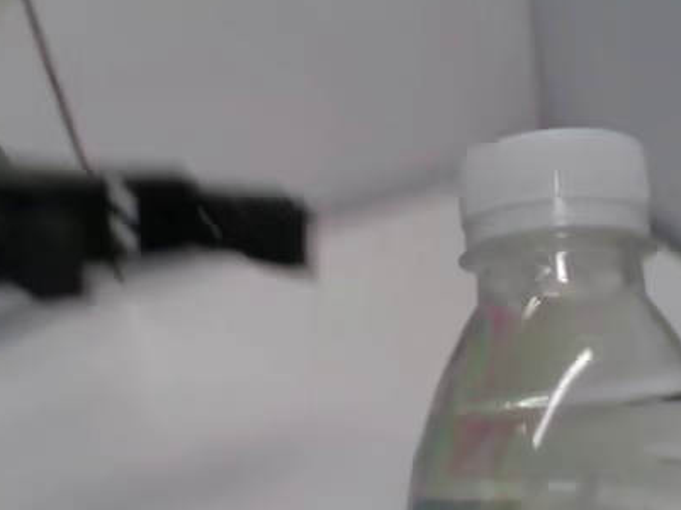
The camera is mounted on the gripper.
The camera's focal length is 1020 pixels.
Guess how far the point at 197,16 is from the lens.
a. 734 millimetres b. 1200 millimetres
a. 734 millimetres
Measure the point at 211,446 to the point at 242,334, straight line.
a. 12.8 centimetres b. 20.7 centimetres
a. 12.8 centimetres
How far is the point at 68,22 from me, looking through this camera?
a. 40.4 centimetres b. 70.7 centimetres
b. 70.7 centimetres
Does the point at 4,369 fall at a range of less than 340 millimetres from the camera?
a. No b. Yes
a. No
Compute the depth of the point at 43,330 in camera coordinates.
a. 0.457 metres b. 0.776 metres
b. 0.776 metres
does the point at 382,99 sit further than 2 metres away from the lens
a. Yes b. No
b. No
